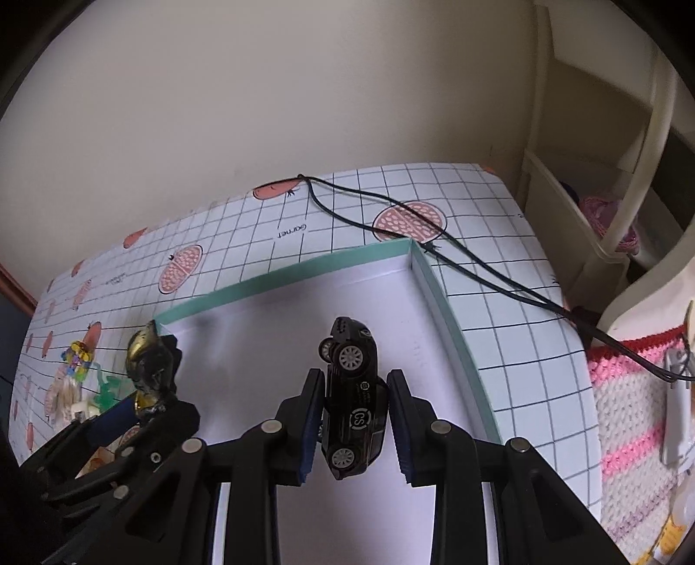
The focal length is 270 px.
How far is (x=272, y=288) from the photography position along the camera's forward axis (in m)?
0.199

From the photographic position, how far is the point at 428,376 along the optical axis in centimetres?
16.1

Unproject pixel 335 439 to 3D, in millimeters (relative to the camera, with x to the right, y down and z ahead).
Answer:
(-7, 55, 101)

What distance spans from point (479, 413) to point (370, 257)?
12.9cm

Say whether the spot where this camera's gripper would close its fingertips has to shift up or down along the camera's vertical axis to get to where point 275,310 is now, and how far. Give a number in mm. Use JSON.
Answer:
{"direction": "up", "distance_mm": 33}

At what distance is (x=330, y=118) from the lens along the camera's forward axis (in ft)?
0.938

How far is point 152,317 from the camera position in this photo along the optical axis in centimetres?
23.5

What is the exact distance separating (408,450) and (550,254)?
35.2 cm

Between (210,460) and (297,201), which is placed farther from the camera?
(297,201)

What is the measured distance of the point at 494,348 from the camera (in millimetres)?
163

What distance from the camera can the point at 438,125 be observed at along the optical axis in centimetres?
28.5

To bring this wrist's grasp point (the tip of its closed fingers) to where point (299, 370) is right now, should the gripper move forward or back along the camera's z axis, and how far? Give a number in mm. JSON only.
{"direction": "forward", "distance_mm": 47}

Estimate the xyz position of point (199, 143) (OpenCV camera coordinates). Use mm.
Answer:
(-226, -241, 292)

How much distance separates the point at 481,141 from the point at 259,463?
418 millimetres

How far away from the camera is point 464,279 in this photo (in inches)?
7.70

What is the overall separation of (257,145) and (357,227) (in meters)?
0.216

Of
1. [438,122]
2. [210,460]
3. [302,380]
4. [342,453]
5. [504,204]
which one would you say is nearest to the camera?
[210,460]

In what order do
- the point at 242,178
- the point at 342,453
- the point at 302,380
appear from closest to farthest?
the point at 342,453
the point at 302,380
the point at 242,178

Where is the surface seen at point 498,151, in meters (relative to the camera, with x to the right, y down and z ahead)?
(0.216, -0.228, 0.303)

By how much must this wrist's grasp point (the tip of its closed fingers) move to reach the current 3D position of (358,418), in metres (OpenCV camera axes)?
(0.001, 0.009, -0.028)

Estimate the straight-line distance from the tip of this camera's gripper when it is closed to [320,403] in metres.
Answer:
0.030

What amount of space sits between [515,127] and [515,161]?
60 millimetres

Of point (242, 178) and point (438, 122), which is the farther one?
point (242, 178)

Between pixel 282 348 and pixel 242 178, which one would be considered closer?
pixel 282 348

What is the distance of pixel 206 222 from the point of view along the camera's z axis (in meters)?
0.303

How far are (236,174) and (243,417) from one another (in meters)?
0.349

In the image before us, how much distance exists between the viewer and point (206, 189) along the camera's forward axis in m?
0.360
